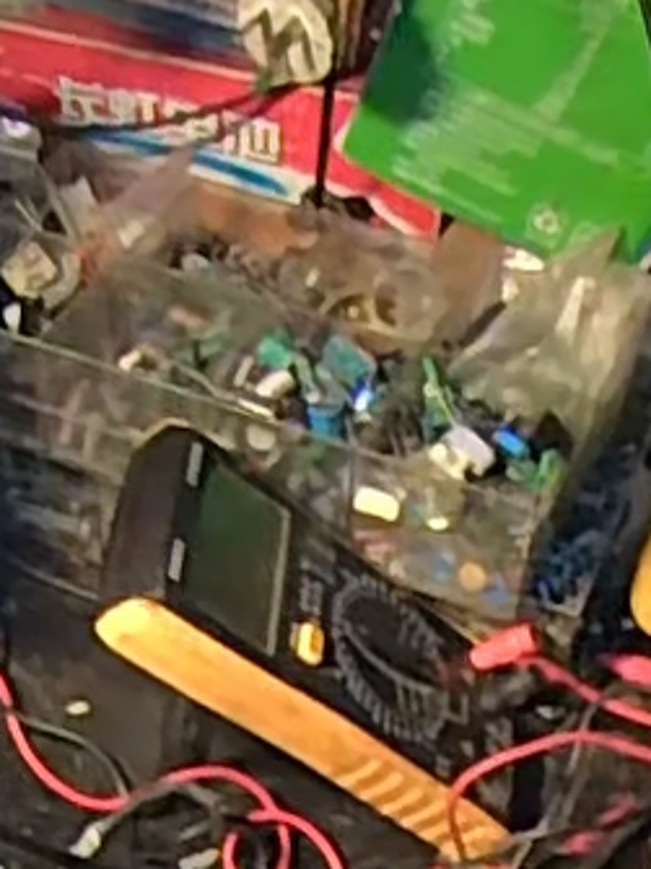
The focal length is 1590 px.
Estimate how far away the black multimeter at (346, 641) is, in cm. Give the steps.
Opposite edges: (95, 620), (522, 724)
Real size ≈ 14.2 cm
Size in the image = √((522 - 95)² + (724 - 620)²) = 439 px
Distance from the camera = focal length × real size / size in the image = 1590 × 14.2 / 439 = 51.4 cm
